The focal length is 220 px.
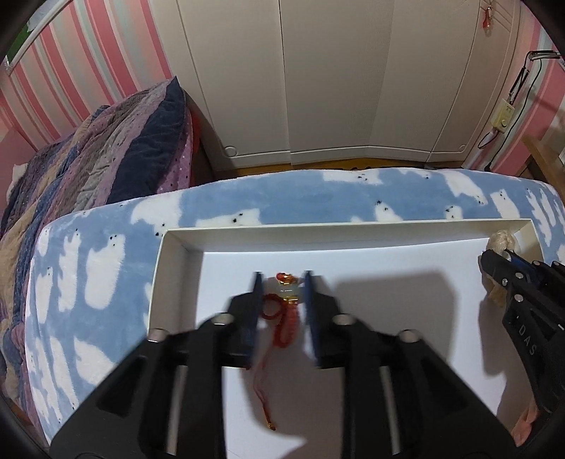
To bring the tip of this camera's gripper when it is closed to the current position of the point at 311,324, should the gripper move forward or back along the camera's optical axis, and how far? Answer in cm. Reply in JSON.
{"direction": "back", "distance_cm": 4.8}

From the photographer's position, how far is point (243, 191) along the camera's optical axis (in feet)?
0.56

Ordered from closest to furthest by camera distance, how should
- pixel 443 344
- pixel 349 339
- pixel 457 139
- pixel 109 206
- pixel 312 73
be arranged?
pixel 349 339 < pixel 443 344 < pixel 109 206 < pixel 312 73 < pixel 457 139

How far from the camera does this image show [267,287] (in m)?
0.14

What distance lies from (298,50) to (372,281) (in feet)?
2.54

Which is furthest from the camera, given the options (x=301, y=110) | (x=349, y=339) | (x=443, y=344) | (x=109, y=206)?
(x=301, y=110)

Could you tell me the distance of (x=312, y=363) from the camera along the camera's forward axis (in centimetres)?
11.2

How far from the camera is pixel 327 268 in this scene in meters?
0.14

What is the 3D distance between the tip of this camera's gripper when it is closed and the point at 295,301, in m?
0.01

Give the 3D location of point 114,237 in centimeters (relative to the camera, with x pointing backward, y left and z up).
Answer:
(-15.7, 15.4, -1.1)

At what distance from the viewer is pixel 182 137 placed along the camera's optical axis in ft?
2.09

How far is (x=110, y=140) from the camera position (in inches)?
24.05

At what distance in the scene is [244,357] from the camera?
6.0cm

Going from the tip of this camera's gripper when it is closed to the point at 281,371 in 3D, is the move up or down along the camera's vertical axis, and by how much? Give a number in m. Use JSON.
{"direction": "down", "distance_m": 0.054}

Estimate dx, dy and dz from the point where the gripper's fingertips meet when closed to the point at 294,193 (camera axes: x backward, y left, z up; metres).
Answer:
(-0.037, -0.010, 0.060)

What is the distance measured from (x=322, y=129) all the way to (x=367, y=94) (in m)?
0.26

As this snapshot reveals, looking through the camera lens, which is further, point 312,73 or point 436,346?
point 312,73

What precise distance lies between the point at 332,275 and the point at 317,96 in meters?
0.82

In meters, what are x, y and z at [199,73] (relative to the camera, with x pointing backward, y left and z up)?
(-0.609, 0.300, 0.550)

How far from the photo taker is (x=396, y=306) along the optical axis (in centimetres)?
12.4

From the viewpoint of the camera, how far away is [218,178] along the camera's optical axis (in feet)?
3.63

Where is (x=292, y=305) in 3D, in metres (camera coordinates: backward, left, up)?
(-0.127, -0.006, -0.049)

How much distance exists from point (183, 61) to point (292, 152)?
2.109 feet

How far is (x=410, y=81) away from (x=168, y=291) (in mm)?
1023

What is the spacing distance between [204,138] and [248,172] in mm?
297

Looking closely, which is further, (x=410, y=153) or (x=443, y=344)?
(x=410, y=153)

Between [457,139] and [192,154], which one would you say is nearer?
[192,154]
